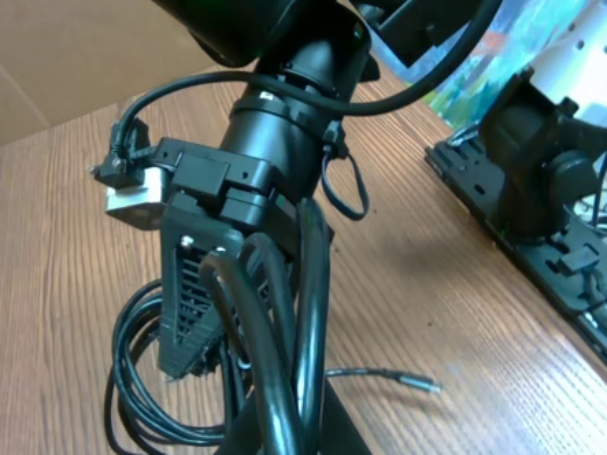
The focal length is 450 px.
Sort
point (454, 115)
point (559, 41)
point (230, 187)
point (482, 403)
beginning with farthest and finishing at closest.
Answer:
point (454, 115) → point (482, 403) → point (559, 41) → point (230, 187)

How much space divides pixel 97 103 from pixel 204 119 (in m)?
0.225

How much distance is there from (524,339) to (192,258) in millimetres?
313

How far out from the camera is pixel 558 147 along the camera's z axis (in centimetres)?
31.6

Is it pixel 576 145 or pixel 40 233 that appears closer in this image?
pixel 576 145

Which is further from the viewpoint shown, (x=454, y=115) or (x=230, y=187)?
(x=454, y=115)

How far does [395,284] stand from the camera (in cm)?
45.1

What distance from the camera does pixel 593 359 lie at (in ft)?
1.215

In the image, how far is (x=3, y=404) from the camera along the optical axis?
0.446 meters

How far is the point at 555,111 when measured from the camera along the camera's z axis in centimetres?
30.9

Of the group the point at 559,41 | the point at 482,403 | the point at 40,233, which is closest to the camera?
the point at 559,41

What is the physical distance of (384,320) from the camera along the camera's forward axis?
427 millimetres

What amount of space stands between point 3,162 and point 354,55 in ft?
2.367

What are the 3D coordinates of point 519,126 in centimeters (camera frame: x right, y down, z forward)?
(16.2, -7.5, 33.3)

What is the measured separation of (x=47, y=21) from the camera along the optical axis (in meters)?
0.663

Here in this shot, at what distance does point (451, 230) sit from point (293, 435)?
0.445 m

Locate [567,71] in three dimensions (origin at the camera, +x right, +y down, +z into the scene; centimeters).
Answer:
(18.2, -10.7, 30.6)

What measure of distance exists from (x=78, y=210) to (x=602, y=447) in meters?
0.638

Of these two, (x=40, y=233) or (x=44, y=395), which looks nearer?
(x=44, y=395)

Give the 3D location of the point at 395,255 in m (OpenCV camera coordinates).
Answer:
(0.097, 0.030, 0.472)

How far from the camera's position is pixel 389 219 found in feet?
1.651

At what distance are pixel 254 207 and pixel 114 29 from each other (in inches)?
25.91

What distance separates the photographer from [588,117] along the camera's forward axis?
30.5 cm
